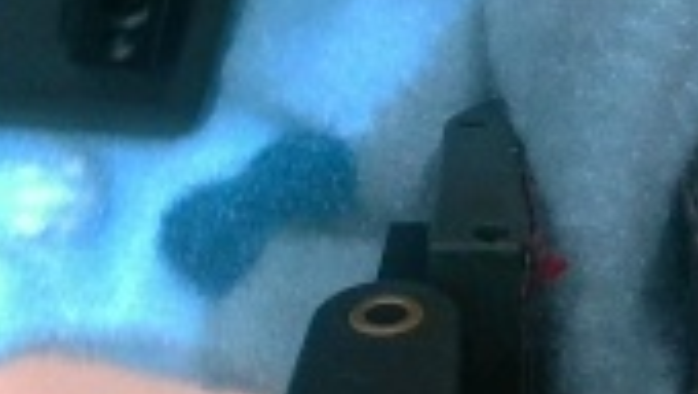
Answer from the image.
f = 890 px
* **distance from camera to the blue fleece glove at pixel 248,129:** 105 mm
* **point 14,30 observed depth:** 97 mm
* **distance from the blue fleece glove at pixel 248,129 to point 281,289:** 19 mm
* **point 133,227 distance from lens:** 119 mm
